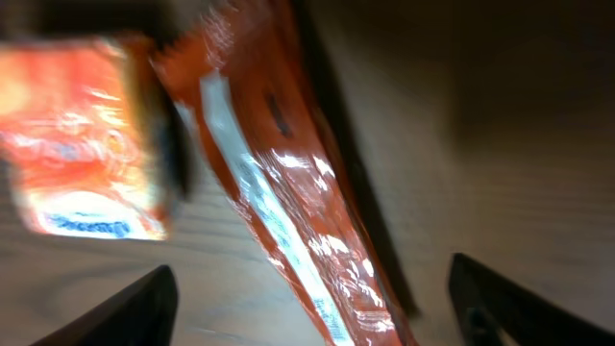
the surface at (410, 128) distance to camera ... 11.9 cm
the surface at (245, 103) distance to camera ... 9.1 cm
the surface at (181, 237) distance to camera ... 15.5 cm
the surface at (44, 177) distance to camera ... 10.8 cm
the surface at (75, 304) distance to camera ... 18.6 cm
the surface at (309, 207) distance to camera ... 10.7 cm
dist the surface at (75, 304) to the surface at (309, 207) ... 17.4 cm
